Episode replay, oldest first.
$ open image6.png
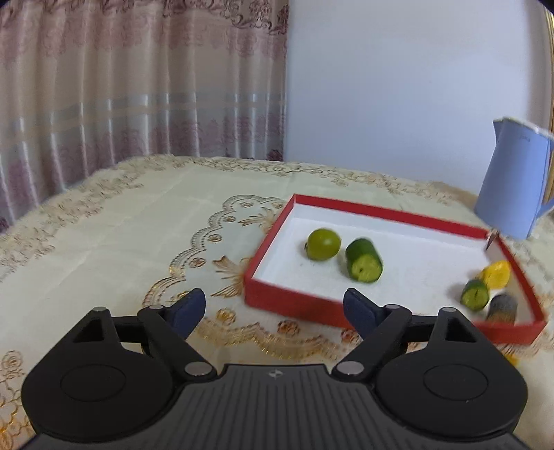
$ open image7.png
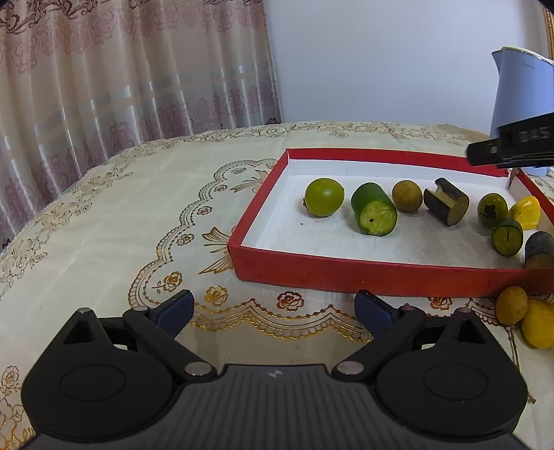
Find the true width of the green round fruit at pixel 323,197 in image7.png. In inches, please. It measures about 1.4 inches.
